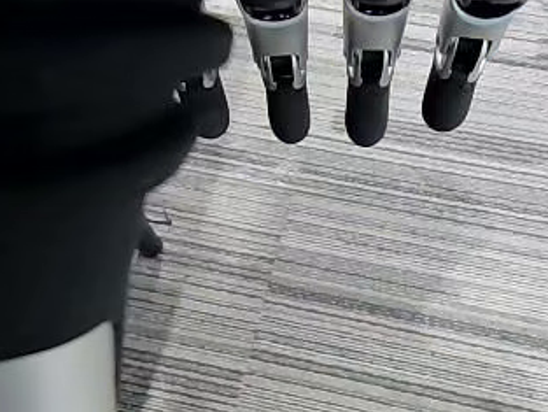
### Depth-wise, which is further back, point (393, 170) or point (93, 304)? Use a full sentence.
Comparing point (393, 170) with point (93, 304), the object at greater depth is point (393, 170).

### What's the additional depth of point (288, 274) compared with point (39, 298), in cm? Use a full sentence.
Along the optical axis, point (288, 274) is offset behind point (39, 298) by 50.0 centimeters.

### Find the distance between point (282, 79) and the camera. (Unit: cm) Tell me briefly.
The image puts point (282, 79) at a depth of 17.8 centimeters.

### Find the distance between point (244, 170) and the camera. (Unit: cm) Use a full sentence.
Seen from the camera, point (244, 170) lies at a depth of 62.2 centimeters.

